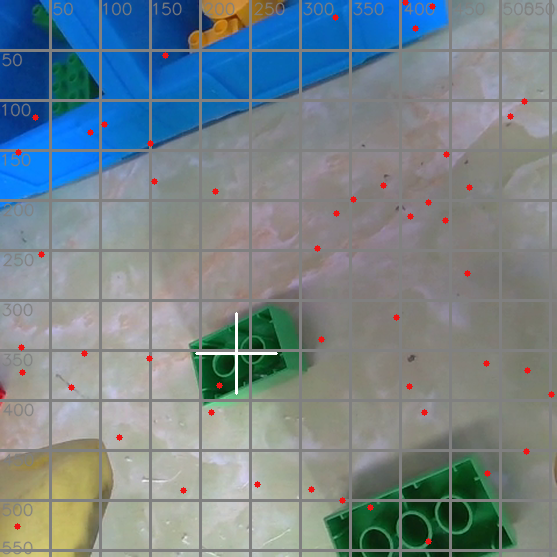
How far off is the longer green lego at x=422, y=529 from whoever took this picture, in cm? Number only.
16.9
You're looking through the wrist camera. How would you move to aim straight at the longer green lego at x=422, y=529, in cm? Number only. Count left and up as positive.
(-3.5, -8.4)
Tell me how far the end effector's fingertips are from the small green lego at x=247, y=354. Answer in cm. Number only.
12.3
